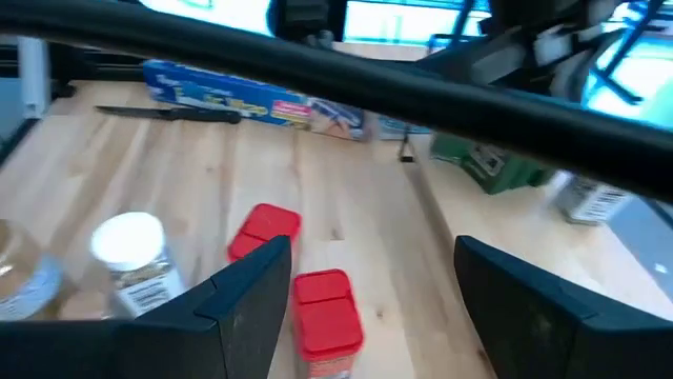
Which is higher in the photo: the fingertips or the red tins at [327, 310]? In the photo, the fingertips appear higher than the red tins at [327, 310].
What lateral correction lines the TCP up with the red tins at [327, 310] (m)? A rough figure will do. I'd say 0.02 meters to the left.
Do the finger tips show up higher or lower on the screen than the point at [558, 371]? The finger tips are higher in the photo.
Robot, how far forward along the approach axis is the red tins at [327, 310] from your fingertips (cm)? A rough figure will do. Around 11 centimeters forward.
